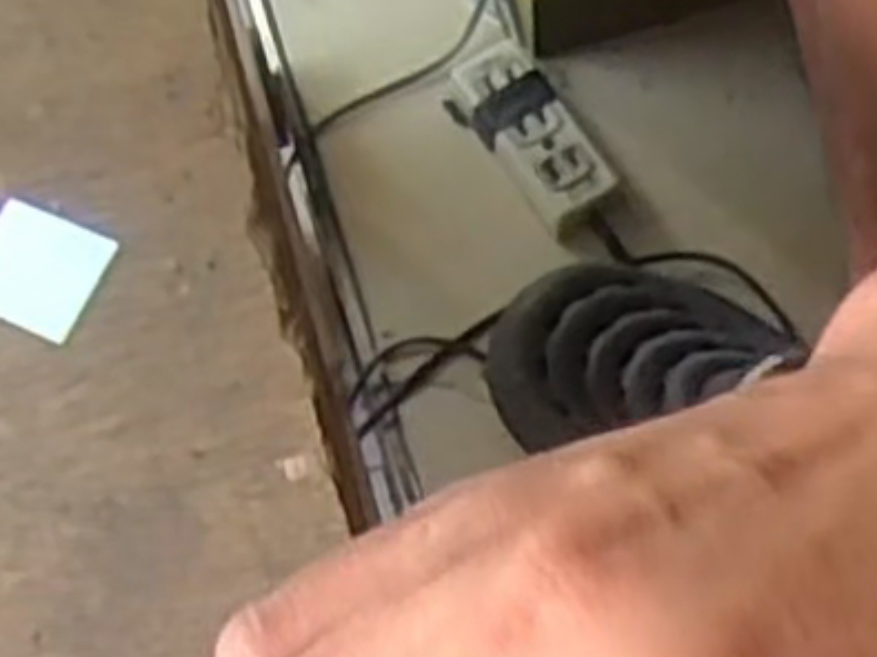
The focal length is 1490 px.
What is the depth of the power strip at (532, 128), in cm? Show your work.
Endpoints: (469, 59), (601, 210)
True size ≈ 10.9 cm
Size in the image = √((601 − 469)² + (210 − 59)²) = 201 px
Depth = focal length × true size ÷ size in the image = 1490 × 10.9 ÷ 201 = 80.8 cm
